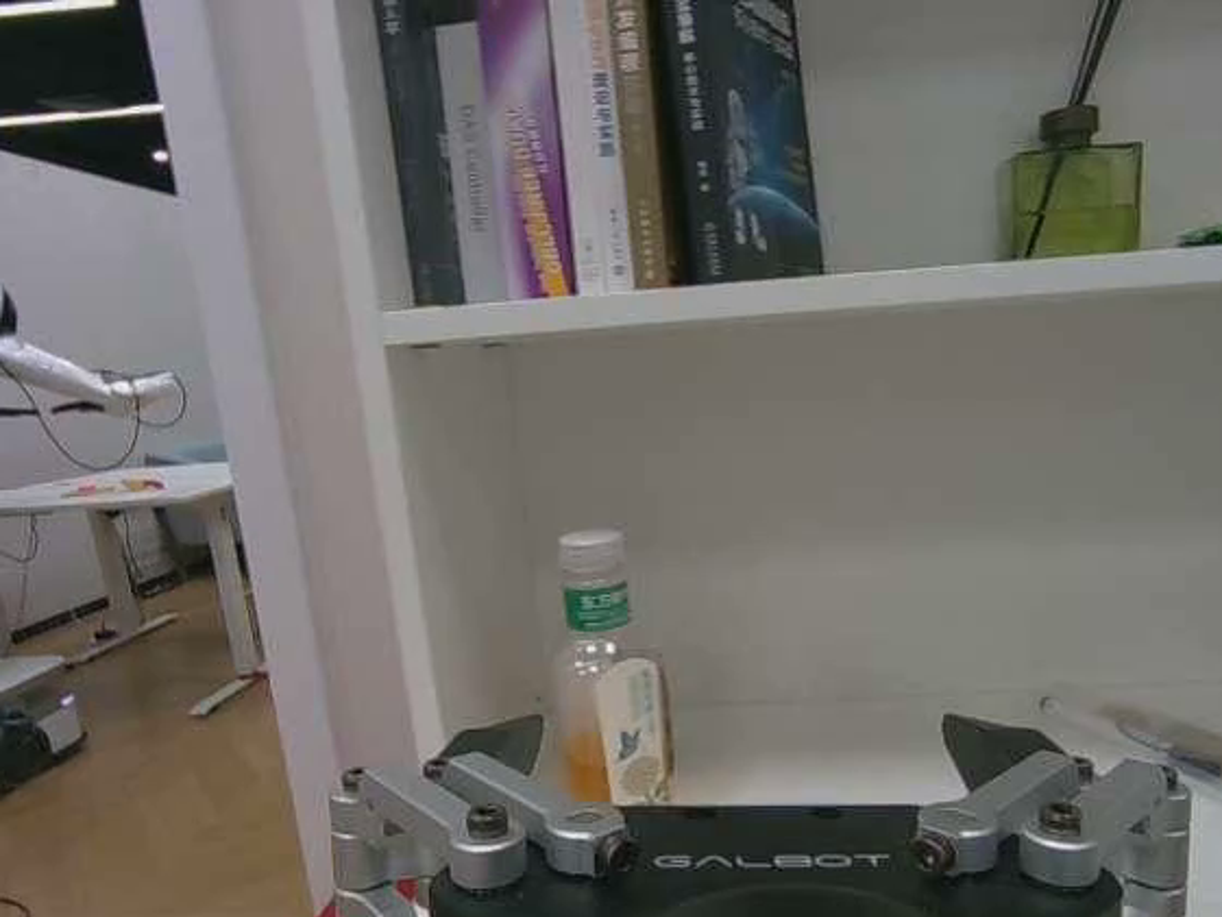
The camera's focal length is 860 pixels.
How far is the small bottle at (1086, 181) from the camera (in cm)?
60.0
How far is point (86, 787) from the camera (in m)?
2.386
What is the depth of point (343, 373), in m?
0.711
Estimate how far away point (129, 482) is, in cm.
320.4
